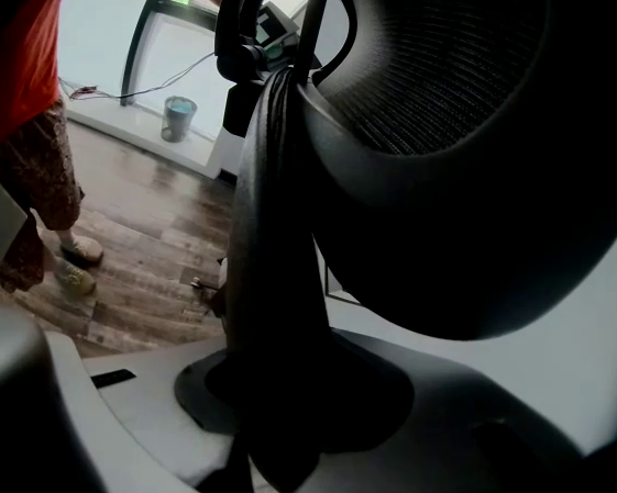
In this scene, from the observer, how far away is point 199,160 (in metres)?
1.009

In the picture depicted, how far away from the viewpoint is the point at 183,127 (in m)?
0.826

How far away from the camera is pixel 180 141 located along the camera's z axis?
35.49 inches

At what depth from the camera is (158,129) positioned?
0.808 m

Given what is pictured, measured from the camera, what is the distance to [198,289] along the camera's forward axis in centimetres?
86.4
